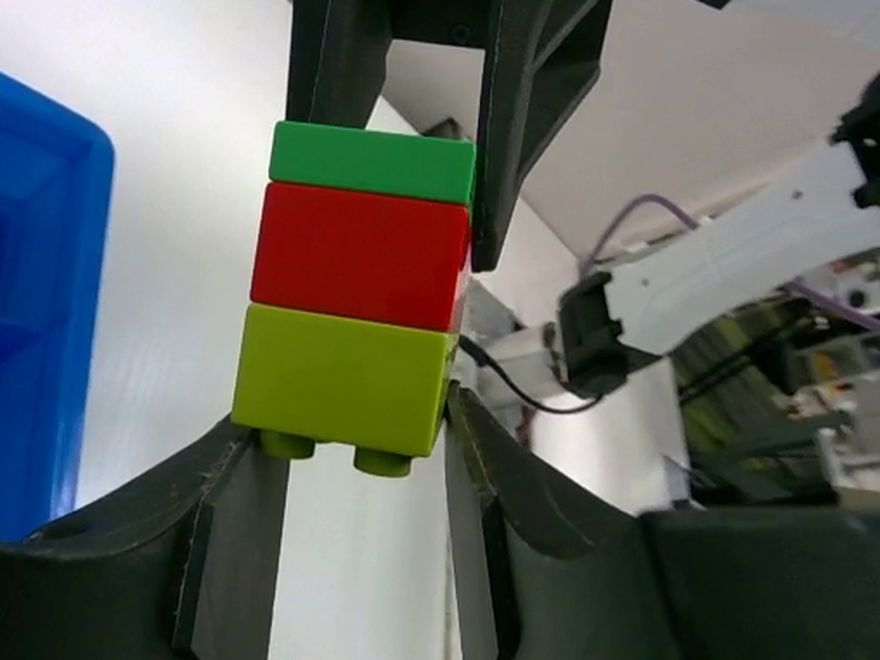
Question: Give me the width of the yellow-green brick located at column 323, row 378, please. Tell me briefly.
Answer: Just about 0.7 in.

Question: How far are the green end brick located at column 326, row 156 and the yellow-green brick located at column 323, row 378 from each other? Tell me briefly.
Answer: Estimated: 1.4 in.

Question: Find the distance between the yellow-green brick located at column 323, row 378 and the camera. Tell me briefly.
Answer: Roughly 4.1 in from the viewpoint.

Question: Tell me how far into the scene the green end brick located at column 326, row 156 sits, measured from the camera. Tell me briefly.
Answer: 4.2 in or so.

